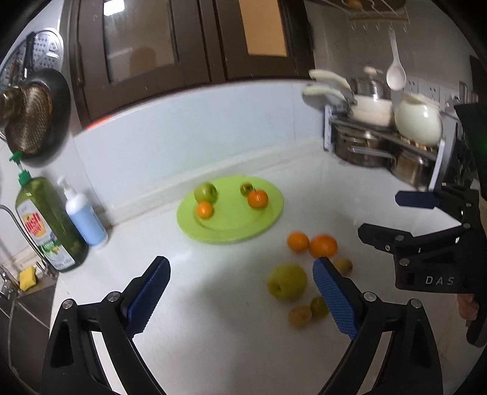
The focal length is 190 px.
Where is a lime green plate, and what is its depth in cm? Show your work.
Pixel: (234, 221)
Edge pixels: (177, 222), (282, 195)
Size in pixels = sqrt((282 - 177)^2 + (222 - 195)^2) = 108 px
Physical size: about 22.0 cm
Distance = focal length * physical size / size in pixels = 190 * 22.0 / 108 = 38.7 cm
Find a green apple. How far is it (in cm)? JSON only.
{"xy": [286, 283], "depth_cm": 19.9}
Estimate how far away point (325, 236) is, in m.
0.257
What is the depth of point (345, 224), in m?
0.313
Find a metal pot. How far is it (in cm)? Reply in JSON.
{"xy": [349, 137], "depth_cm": 46.2}
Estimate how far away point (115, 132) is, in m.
0.324
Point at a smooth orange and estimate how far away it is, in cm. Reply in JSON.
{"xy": [323, 244], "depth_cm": 24.8}
